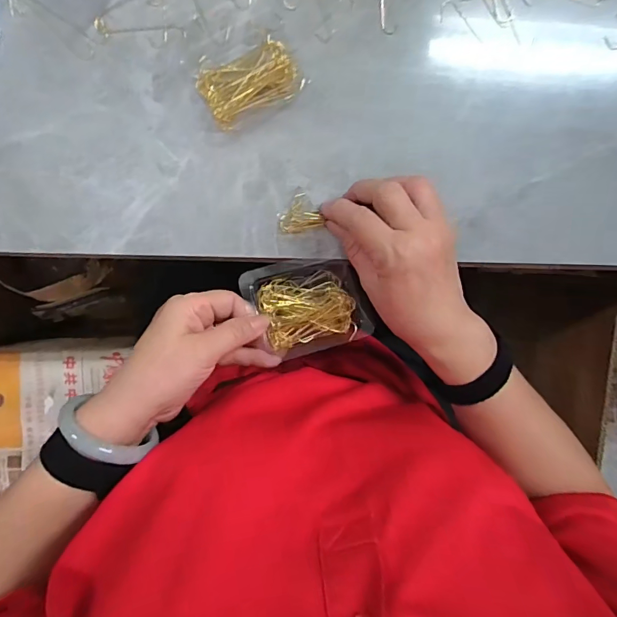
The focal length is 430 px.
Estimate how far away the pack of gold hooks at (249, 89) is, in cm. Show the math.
Edges: (206, 105), (293, 60)
Physical span ≈ 7.1 cm
Span in the image = sqrt((293 - 206)^2 + (105 - 60)^2) = 98 px
Distance from the camera = focal length * physical span / span in the image = 430 * 7.1 / 98 = 31.2 cm
